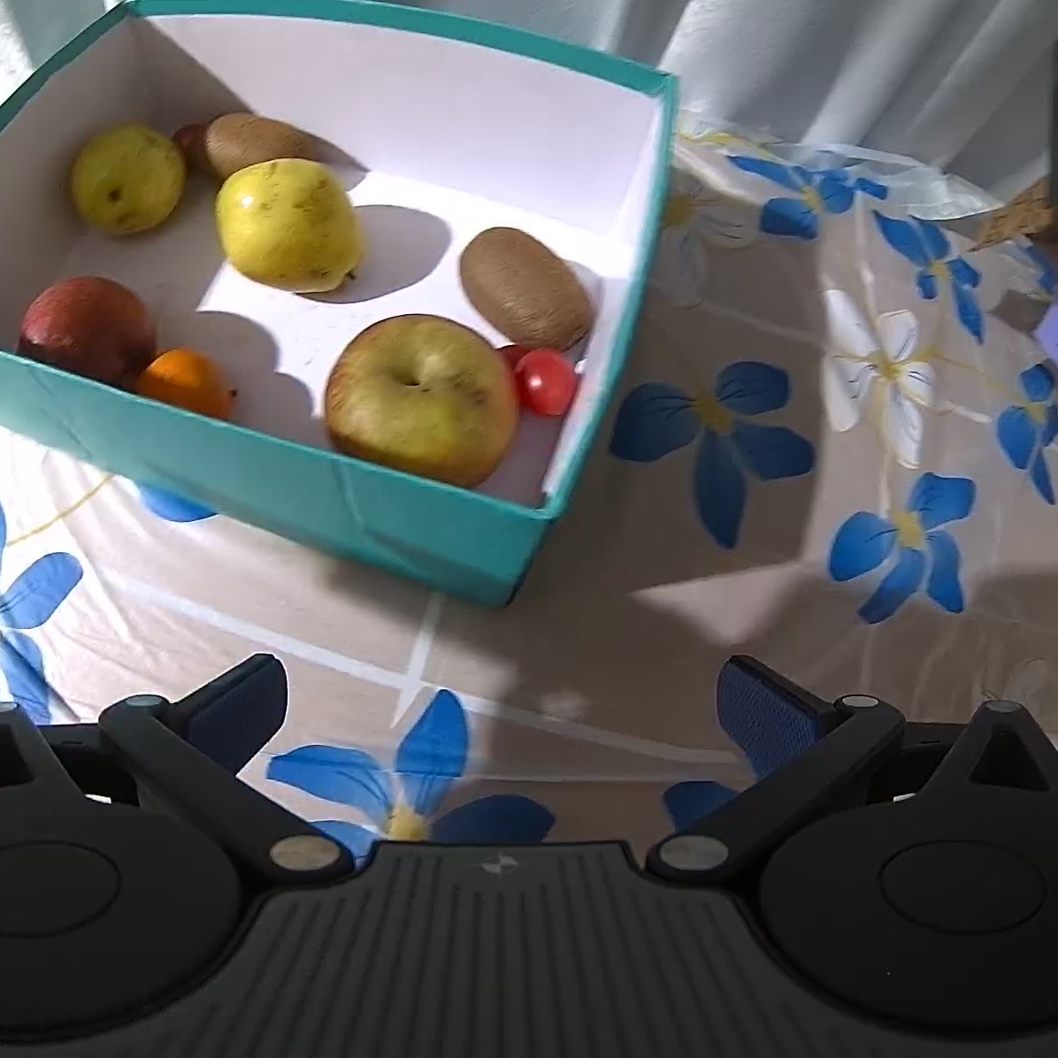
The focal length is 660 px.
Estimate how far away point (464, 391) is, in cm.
22.2
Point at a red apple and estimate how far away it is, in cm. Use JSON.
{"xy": [87, 326], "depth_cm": 21.5}
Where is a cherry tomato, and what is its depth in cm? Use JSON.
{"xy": [547, 379], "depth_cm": 24.4}
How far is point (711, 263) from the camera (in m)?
0.33
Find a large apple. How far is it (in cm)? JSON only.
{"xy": [423, 400], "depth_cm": 21.7}
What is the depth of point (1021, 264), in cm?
37.8
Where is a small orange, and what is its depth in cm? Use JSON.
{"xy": [184, 379], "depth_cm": 23.4}
